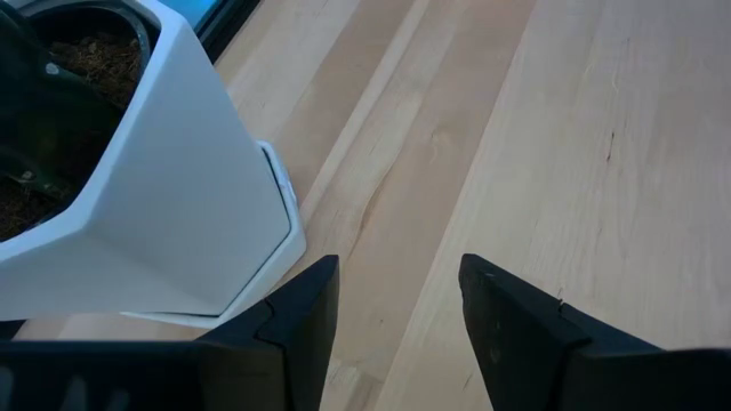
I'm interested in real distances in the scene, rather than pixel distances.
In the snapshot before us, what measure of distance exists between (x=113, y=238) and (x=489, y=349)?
0.350 ft

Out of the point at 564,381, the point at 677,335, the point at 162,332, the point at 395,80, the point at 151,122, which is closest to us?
the point at 564,381

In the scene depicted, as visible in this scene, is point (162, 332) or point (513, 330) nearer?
point (513, 330)

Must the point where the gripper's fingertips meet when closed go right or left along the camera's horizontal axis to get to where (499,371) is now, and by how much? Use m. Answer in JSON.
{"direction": "right", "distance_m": 0.019}

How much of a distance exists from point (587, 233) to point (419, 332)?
10.7 centimetres

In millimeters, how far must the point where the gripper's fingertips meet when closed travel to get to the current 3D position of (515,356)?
41

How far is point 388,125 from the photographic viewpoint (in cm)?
25.9

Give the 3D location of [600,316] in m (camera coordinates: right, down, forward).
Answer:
(0.116, 0.054, 0.184)

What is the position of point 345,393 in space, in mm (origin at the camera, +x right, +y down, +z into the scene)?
(-12, 96, 192)

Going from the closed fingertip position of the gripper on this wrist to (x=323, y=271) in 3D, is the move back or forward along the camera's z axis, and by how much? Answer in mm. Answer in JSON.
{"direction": "back", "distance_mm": 19}

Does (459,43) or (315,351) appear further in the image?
(459,43)

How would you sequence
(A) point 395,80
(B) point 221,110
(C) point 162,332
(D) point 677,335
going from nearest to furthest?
(B) point 221,110, (D) point 677,335, (C) point 162,332, (A) point 395,80

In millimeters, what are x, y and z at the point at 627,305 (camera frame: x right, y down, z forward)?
(130, 48, 184)

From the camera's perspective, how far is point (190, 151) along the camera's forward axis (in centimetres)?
13.1

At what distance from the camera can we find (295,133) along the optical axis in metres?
0.27

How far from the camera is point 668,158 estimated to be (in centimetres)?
21.1

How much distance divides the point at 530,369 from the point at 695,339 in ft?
0.53

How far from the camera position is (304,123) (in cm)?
27.4

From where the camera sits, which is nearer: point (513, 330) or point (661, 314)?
point (513, 330)

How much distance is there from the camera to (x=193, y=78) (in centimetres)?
12.9

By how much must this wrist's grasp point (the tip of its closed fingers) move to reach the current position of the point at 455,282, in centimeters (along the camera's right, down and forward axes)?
(3.8, 2.1, 9.5)

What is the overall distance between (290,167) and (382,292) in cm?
11.1

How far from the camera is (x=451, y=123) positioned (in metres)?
0.25

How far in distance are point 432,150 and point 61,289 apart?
0.20 m

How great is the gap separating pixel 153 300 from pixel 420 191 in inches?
6.07

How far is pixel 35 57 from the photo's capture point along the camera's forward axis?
0.11 metres

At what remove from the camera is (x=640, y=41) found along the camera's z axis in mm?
247
